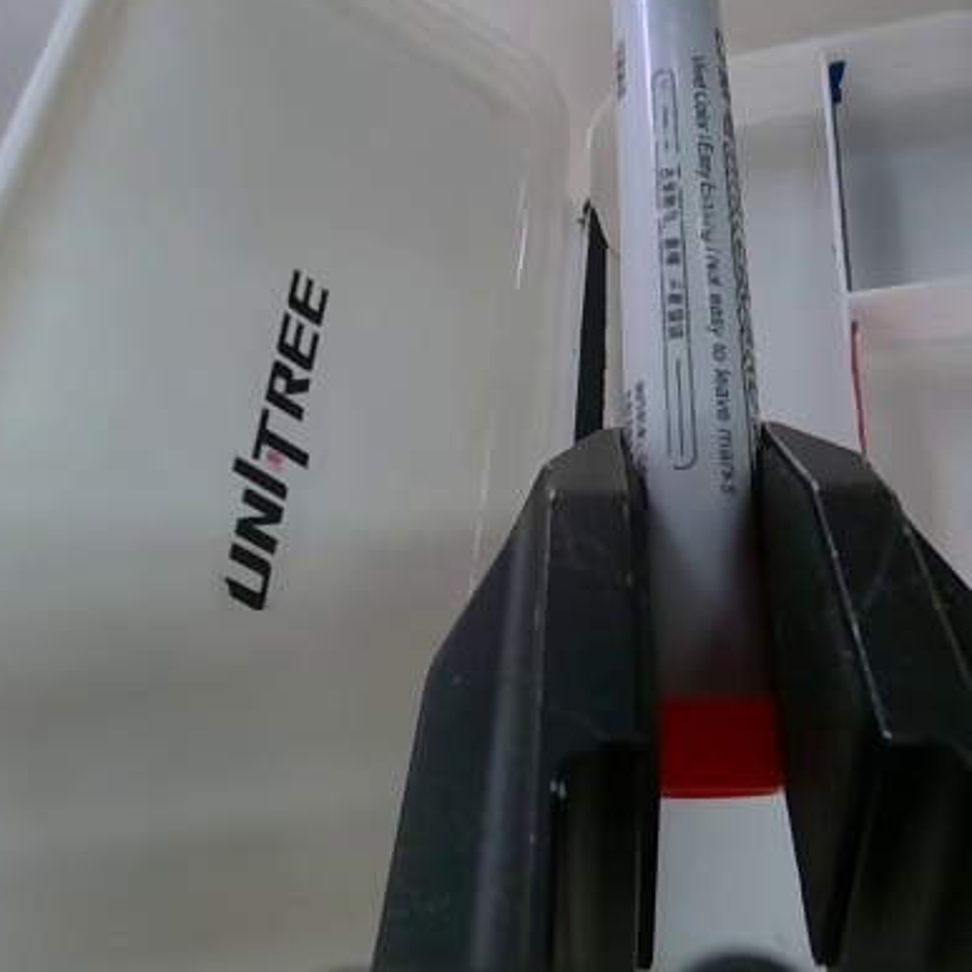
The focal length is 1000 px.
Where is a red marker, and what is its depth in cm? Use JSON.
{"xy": [686, 285], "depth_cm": 9.6}
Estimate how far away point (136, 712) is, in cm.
11.7
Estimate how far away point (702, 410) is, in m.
0.091
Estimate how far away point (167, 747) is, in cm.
11.8
